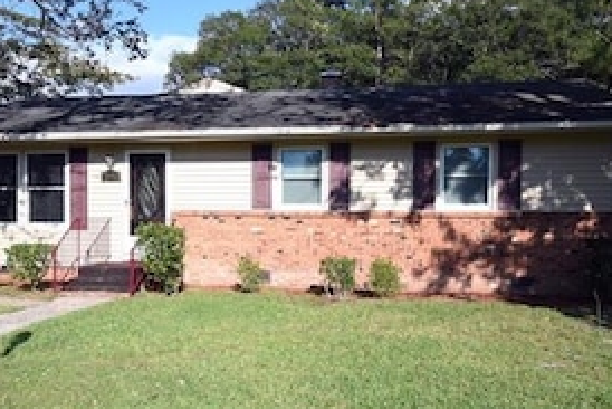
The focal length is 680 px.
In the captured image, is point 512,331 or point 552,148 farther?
point 552,148

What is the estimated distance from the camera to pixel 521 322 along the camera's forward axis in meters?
8.87

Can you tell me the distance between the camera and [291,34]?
4882cm

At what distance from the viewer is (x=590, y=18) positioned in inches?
1394

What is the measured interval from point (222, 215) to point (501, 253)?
4.77 metres

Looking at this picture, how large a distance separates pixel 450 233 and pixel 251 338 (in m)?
4.84

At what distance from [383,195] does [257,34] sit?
128 ft

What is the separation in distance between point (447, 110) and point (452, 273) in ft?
11.4

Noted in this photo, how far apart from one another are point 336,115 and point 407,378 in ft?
26.4

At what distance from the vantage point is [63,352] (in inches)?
280

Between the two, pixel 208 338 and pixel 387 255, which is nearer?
pixel 208 338

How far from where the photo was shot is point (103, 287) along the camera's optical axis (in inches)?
479

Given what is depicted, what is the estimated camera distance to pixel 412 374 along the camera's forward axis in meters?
6.19

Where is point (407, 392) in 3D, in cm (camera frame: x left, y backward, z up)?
(-83, -560, -157)

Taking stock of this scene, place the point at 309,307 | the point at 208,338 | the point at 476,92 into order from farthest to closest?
the point at 476,92 → the point at 309,307 → the point at 208,338

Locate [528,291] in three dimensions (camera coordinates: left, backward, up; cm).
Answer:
(-365, -1131, -146)

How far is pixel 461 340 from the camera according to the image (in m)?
7.72

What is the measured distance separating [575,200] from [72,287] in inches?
363

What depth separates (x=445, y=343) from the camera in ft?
24.9

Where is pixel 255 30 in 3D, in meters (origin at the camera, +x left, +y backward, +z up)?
(3.76, -49.56, 12.56)

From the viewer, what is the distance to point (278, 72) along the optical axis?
143 feet

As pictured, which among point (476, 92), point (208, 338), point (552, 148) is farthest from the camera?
point (476, 92)

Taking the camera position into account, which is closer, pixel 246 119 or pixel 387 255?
pixel 387 255
